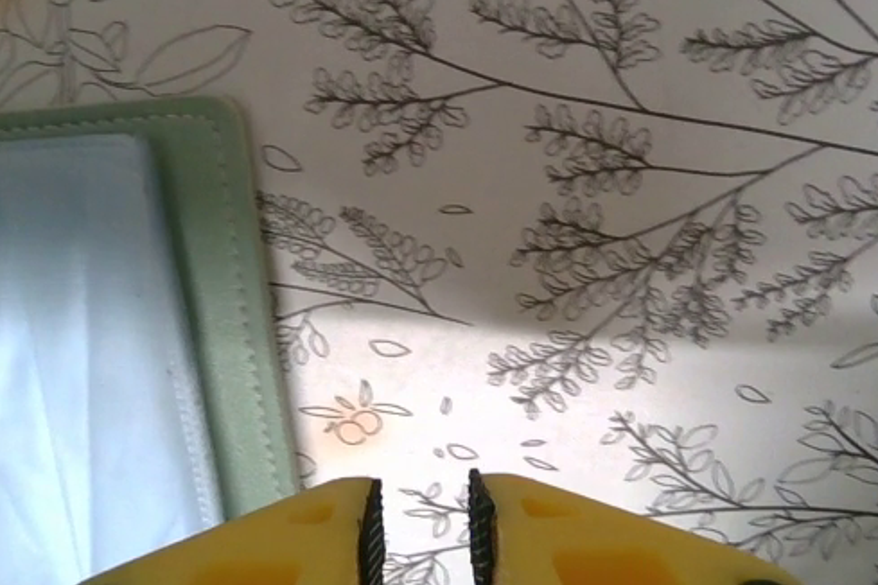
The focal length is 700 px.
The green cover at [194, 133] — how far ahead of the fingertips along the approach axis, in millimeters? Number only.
38
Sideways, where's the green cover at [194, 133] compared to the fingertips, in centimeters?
3.6 to the left
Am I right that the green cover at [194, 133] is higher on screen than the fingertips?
yes
